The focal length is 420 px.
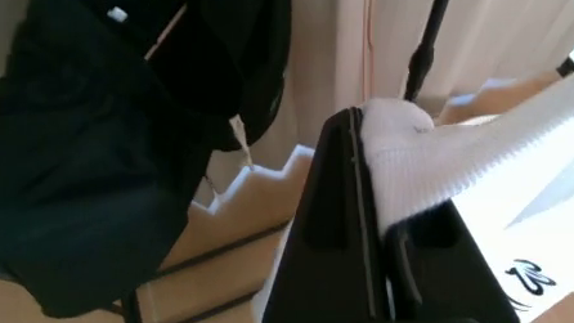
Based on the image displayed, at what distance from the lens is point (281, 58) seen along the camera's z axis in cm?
69.3

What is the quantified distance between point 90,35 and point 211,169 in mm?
897

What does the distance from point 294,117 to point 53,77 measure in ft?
3.17

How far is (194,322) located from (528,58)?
1388mm

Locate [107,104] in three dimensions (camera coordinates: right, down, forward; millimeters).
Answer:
(-155, -50, 386)

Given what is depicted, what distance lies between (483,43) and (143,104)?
113.2cm

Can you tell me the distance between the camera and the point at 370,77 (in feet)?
3.87

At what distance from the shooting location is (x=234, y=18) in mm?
548

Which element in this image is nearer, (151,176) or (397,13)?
(151,176)

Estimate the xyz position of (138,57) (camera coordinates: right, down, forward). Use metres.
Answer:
(-0.128, -0.091, 0.380)

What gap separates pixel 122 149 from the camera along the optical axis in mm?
419

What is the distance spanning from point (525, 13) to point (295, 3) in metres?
0.74

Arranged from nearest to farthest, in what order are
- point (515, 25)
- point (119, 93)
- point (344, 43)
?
point (119, 93) < point (344, 43) < point (515, 25)

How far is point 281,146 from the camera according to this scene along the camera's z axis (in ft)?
4.29

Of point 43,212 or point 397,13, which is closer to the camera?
point 43,212

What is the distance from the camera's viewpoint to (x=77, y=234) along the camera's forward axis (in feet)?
1.31

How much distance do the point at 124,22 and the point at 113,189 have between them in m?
0.16

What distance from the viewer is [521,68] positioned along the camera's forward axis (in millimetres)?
1465

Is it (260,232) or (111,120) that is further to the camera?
(260,232)

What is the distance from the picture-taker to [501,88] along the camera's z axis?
1565mm

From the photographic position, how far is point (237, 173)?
1.41m

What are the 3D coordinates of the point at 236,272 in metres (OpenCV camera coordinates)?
(-0.148, 0.330, 1.314)

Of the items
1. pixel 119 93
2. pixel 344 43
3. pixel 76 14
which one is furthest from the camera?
pixel 344 43
